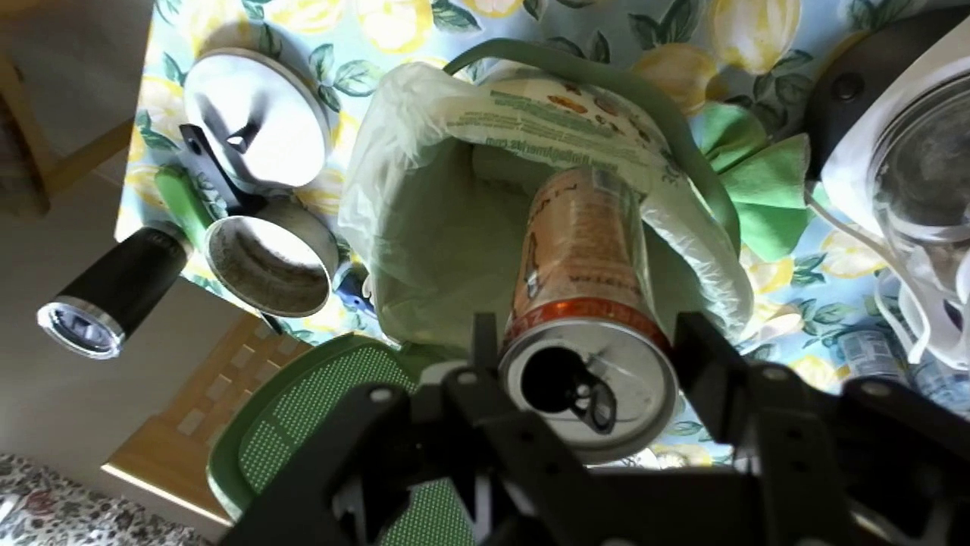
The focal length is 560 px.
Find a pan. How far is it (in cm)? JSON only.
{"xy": [270, 266], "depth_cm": 76.5}
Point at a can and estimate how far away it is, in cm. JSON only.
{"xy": [580, 243], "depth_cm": 18.6}
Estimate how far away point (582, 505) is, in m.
0.077
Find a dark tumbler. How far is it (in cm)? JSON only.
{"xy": [114, 291], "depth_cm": 67.2}
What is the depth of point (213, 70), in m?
0.556
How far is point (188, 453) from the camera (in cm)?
92.1
